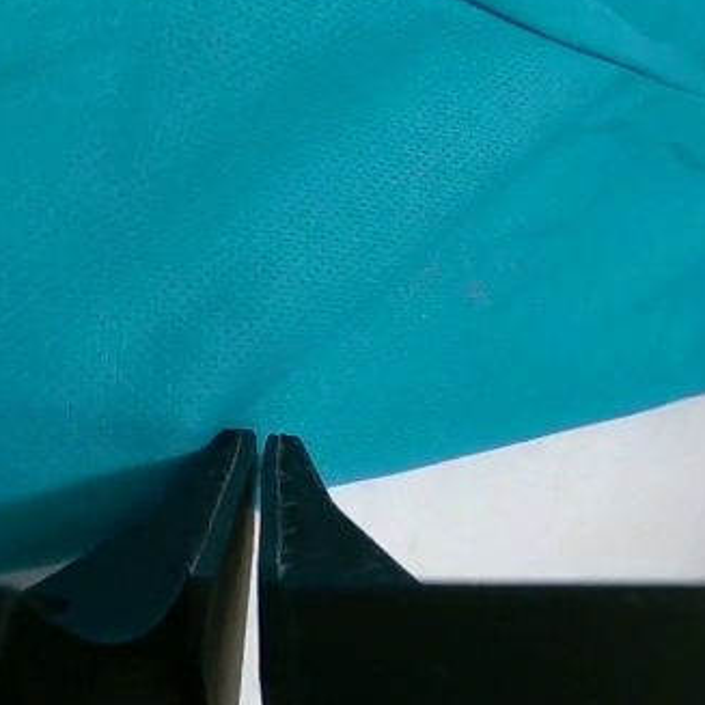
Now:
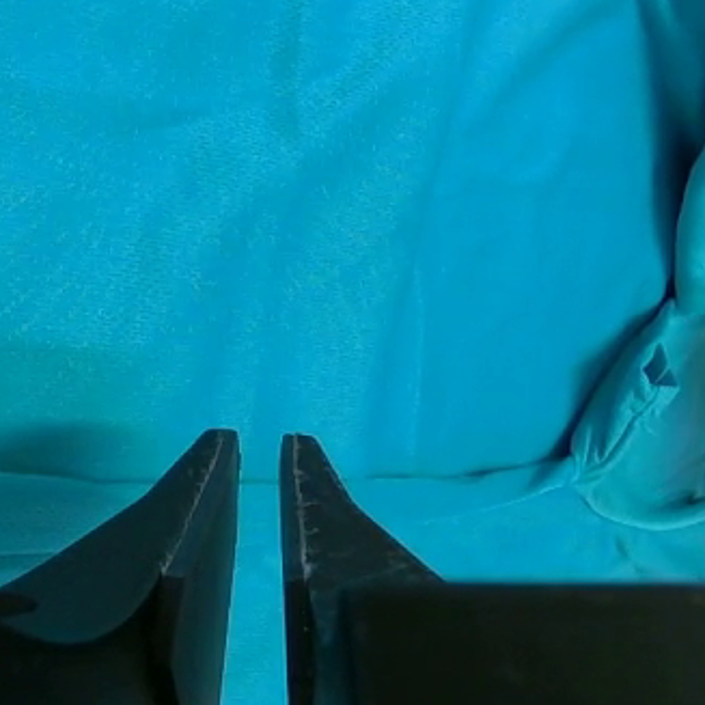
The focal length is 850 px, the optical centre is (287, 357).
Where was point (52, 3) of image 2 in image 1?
out of view
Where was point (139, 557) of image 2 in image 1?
on the gripper
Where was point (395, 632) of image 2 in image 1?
on the gripper
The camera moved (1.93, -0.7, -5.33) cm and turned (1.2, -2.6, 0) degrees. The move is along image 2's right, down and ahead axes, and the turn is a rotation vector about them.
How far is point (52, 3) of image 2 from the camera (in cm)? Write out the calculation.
In image 1: out of view, so can't triangulate
Estimated depth ~ 15.0 cm
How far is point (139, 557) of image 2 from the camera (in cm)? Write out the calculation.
In image 1: it moves with the camera, so can't triangulate
Estimated depth ~ 8.9 cm
